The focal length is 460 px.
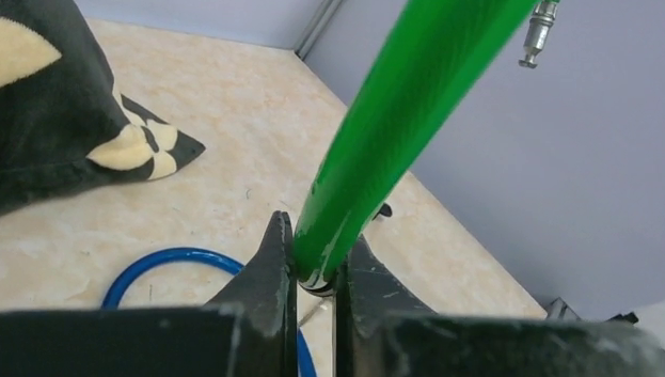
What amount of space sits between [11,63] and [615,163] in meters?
0.82

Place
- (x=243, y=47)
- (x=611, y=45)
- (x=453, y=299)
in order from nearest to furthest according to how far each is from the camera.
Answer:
(x=453, y=299) → (x=611, y=45) → (x=243, y=47)

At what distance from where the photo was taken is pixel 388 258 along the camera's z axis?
61.9 cm

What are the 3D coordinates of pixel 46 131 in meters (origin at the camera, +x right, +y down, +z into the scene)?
(-0.214, -0.042, 0.335)

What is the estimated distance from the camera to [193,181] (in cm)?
50.1

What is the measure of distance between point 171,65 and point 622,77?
69.9 centimetres

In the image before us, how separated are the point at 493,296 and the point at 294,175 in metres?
0.36

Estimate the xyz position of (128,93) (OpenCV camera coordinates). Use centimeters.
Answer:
(-24.6, -11.5, 54.2)

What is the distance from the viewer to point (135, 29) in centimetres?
65.8

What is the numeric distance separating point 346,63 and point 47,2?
0.73 metres

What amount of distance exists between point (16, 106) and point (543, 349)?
363 mm

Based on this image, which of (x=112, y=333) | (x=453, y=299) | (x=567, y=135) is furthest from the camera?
(x=567, y=135)

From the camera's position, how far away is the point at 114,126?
1.287 feet

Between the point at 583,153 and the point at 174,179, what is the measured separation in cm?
66.1

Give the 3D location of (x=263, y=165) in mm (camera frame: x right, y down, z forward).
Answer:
(-92, -31, 602)

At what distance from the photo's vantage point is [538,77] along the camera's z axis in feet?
2.62

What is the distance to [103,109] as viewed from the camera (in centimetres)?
37.6

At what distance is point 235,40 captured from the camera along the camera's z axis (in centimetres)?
88.7

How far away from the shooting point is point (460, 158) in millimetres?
894

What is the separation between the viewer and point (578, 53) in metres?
0.76

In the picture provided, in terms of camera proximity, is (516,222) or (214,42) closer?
(214,42)

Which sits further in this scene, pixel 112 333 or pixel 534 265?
pixel 534 265

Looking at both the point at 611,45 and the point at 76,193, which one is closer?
the point at 76,193
